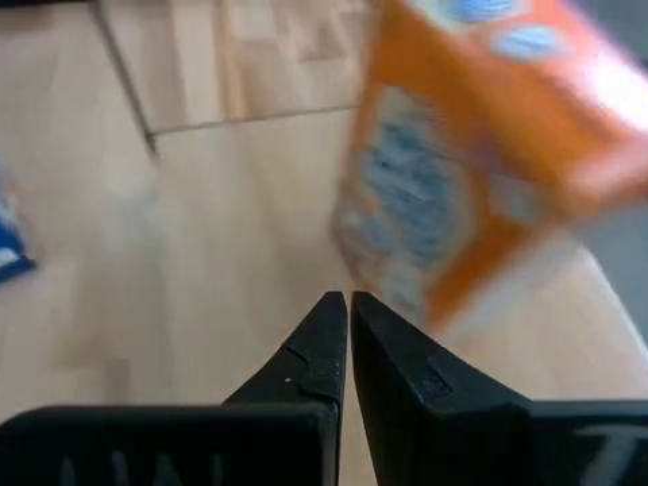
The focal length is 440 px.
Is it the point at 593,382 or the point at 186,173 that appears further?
the point at 186,173

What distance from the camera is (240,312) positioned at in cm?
18.8

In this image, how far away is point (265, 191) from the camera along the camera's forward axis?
8.60 inches

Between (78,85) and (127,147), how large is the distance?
0.07 m

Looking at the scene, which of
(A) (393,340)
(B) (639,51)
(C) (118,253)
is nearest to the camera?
(A) (393,340)

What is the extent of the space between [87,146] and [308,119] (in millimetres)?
148

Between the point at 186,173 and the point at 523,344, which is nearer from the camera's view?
the point at 523,344

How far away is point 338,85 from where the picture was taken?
0.32 m

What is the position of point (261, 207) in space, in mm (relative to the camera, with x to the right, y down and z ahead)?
(-31, -17, 214)

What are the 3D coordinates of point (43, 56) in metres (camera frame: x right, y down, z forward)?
(-0.205, -0.137, 0.316)

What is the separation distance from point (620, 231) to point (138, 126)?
4.503 feet

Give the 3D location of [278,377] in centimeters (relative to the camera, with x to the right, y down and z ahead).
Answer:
(-0.7, 2.0, 6.5)

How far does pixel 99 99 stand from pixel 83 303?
151 millimetres

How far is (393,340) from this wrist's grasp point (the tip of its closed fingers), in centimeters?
3.1

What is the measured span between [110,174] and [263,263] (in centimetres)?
13.6

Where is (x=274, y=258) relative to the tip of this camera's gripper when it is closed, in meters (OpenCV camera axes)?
(-0.031, -0.011, 0.092)

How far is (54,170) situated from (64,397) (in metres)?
0.14

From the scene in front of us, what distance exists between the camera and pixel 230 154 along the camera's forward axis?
0.23 metres

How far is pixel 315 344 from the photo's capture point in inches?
3.00

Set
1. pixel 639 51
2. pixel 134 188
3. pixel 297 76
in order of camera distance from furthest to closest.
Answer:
pixel 639 51 > pixel 297 76 > pixel 134 188

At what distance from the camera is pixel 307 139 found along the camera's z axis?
0.24 meters

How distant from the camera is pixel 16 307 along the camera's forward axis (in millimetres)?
225

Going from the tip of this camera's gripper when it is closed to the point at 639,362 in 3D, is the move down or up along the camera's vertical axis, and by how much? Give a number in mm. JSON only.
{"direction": "down", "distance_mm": 33}

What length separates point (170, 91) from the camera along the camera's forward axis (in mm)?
307

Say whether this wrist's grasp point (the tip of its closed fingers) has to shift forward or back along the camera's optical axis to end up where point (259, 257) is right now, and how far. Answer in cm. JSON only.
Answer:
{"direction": "forward", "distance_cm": 9.2}

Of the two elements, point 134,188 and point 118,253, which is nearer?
point 118,253

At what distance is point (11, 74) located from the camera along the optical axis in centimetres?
30.5
